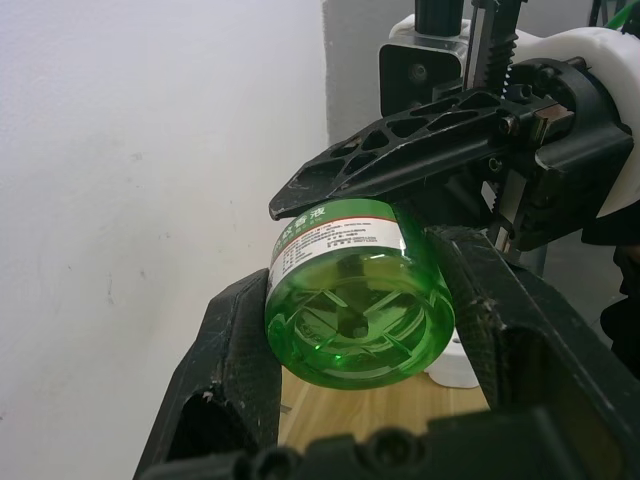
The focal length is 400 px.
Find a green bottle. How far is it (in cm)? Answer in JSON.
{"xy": [358, 315], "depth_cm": 9.0}
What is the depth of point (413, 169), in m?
0.109
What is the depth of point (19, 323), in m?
0.237
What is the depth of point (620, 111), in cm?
11.2
